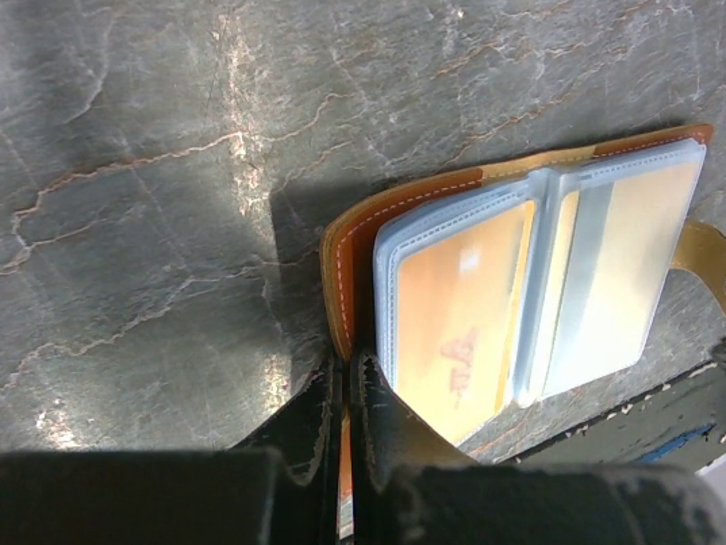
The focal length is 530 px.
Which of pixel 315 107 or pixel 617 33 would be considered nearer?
pixel 315 107

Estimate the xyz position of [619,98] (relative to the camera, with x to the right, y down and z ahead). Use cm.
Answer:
(7.9, -5.4, 16.6)

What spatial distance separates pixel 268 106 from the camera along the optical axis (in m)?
0.114

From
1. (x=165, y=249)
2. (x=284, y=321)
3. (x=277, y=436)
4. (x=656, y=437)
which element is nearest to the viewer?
(x=277, y=436)

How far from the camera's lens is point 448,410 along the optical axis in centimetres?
17.1

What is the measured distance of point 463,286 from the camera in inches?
5.79

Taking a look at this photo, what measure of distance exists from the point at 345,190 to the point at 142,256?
5.0 centimetres

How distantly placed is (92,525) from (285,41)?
10.1cm

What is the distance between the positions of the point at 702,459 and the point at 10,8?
1.447 ft

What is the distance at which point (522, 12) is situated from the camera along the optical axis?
0.442 ft

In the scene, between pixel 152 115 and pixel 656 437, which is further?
pixel 656 437

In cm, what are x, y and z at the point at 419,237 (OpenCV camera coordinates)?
(1.3, -0.8, 12.8)

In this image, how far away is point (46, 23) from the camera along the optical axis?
0.292 ft

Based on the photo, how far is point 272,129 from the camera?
11.6 centimetres

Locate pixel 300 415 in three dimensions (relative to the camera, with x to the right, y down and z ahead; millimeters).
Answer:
(-11, 26, 94)

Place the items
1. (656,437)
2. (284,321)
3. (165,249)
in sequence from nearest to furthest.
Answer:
(165,249) < (284,321) < (656,437)

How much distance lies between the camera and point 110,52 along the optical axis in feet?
0.313

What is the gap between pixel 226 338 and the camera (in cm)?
13.5

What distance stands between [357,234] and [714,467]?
0.405 meters

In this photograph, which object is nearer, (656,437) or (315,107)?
(315,107)

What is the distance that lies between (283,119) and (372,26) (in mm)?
28

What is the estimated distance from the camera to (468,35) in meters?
0.130

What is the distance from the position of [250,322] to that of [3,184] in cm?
6.2
